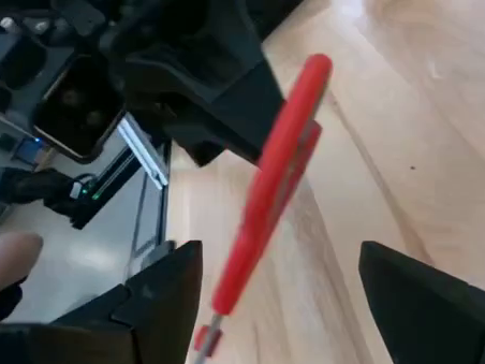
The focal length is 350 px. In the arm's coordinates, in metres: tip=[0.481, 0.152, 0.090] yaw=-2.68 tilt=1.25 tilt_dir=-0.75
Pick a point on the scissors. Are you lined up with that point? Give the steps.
Scissors: pixel (273, 183)
Where the gripper would land if lowered straight down: (419, 330)
Offset right in the picture ≈ 0.008 m, after correcting for the viewing angle (in raw pixels, the point is left of the landing spot)
Offset up in the picture ≈ 0.018 m
Picture right, in the arm's axes = (cos(yaw), sin(yaw)) = (cos(-2.68), sin(-2.68)) = (-0.895, -0.445)
Picture up, in the arm's axes = (-sin(yaw), cos(yaw)) = (0.445, -0.895)
Move = offset right × picture right + offset up × picture up = 0.008 × (-0.895, -0.445) + 0.018 × (0.445, -0.895) = (0.001, -0.020) m
Goal = tip + move = (0.481, 0.152) + (0.001, -0.020) = (0.482, 0.132) m
Length of the move = √(0.001² + (-0.020)²) = 0.02002 m
Lined up (within 0.02 m)? 0.02002 ≥ 0.02, so no
